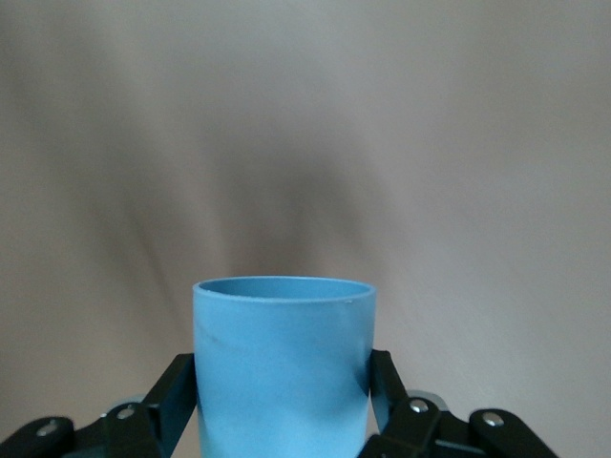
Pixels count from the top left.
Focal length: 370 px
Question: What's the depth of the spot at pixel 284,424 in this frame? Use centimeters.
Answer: 12.6 cm.

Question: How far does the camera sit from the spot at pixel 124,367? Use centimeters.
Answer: 34.6 cm.

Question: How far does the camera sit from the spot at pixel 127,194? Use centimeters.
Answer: 34.6 cm.

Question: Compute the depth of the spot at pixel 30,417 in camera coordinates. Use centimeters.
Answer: 36.1 cm.

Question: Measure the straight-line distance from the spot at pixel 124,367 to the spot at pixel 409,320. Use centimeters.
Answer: 26.5 cm.

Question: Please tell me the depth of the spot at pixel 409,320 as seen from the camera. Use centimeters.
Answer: 30.0 cm.

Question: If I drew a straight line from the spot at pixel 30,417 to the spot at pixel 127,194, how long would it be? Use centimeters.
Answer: 24.2 cm.

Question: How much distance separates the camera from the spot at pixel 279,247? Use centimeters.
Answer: 31.8 cm.

